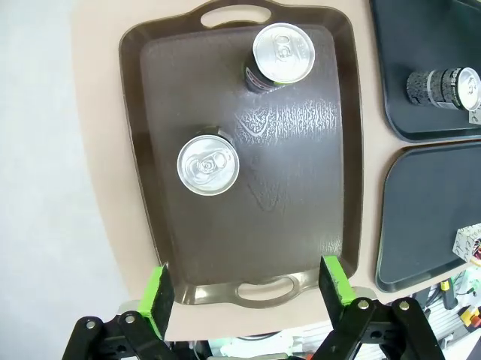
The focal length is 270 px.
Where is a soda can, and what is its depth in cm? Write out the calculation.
Pixel: (207, 160)
Edge pixels: (179, 178), (235, 150)
Span in pixels = sqrt((235 - 179)**2 + (178 - 150)**2) = 63 px
Physical span ~ 5.2 cm
Depth = focal length * physical span / span in pixels = 270 * 5.2 / 63 = 22.3 cm
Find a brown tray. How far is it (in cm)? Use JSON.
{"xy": [288, 213], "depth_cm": 36.9}
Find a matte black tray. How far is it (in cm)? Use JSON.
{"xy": [431, 187], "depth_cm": 38.2}
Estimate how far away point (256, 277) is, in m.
0.40
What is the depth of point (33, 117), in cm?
29.2
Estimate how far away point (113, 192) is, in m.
0.34
